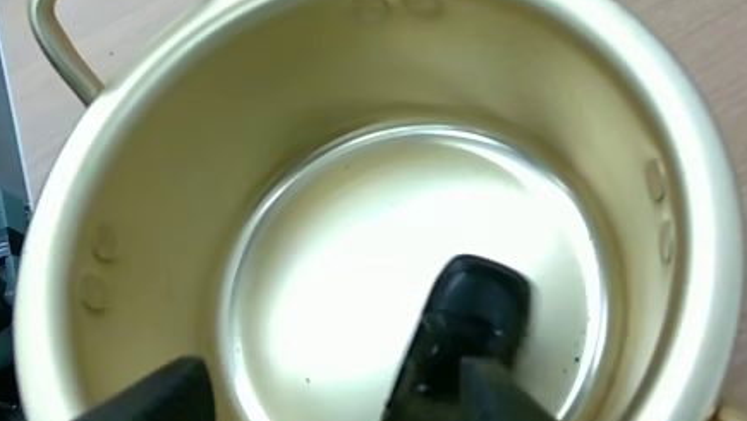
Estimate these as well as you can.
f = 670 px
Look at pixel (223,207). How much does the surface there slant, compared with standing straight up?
18°

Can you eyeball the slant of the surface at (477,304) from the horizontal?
19°

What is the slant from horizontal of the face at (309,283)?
4°

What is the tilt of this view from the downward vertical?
27°

